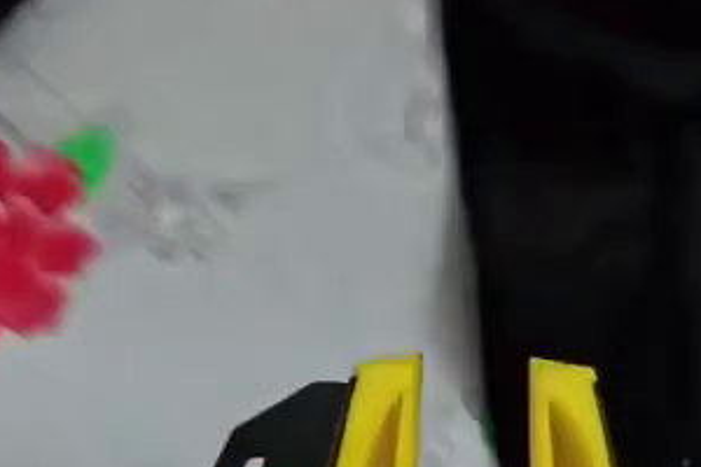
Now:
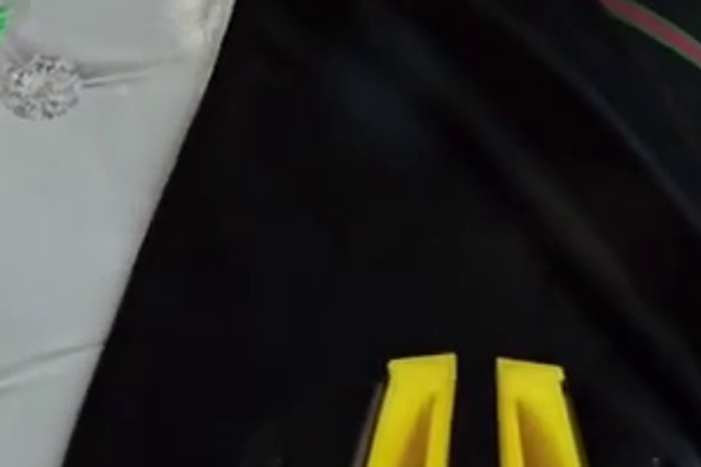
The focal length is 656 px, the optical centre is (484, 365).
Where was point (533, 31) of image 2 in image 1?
[669, 84]
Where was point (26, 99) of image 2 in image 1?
[169, 238]
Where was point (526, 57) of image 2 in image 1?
[668, 117]
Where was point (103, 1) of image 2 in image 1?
[223, 102]
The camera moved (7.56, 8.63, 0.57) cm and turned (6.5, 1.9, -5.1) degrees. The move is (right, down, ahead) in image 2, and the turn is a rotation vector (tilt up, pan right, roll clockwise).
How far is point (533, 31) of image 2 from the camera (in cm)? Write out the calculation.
Match in image 1: (669, 84)
Lens distortion: too large to triangulate
Depth by eye ~ 35.6 cm
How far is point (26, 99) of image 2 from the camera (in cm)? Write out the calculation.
Match in image 1: (169, 238)
Lens distortion: too large to triangulate
Depth by eye ~ 24.2 cm
